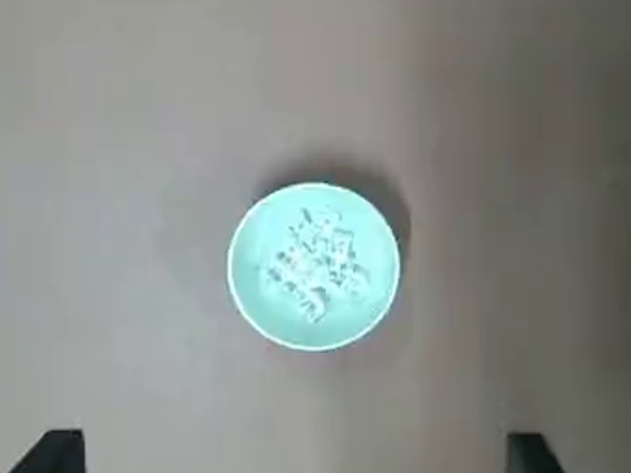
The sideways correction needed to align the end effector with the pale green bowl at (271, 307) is 2 in left.
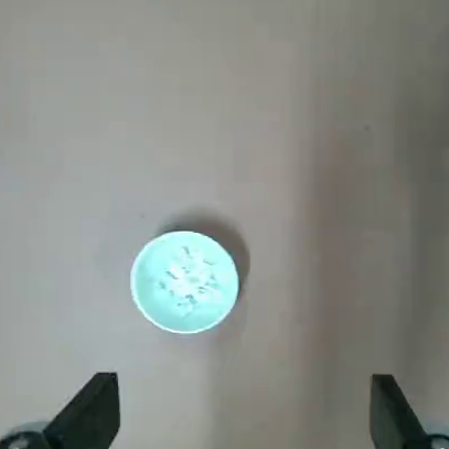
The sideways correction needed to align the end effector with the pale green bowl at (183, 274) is 5 in left.
